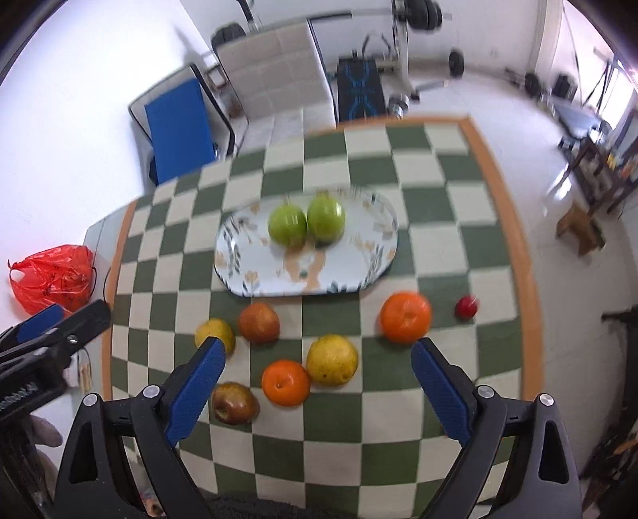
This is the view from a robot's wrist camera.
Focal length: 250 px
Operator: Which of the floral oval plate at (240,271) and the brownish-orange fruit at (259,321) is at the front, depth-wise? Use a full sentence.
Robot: Between the floral oval plate at (240,271) and the brownish-orange fruit at (259,321), the one closer to the camera is the brownish-orange fruit.
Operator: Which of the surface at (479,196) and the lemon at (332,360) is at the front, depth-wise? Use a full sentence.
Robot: Between the surface at (479,196) and the lemon at (332,360), the one closer to the camera is the lemon at (332,360).
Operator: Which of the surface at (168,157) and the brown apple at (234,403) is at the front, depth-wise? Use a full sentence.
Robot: Between the surface at (168,157) and the brown apple at (234,403), the one closer to the camera is the brown apple at (234,403).
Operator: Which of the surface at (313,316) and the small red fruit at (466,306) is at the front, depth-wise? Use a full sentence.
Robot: Between the surface at (313,316) and the small red fruit at (466,306), the one closer to the camera is the small red fruit at (466,306).
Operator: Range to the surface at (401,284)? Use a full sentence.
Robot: The surface at (401,284) sits 31.6 centimeters from the camera.
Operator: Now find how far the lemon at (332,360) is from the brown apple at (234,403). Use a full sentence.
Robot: The 3D distance between the brown apple at (234,403) and the lemon at (332,360) comes to 13.9 centimeters.
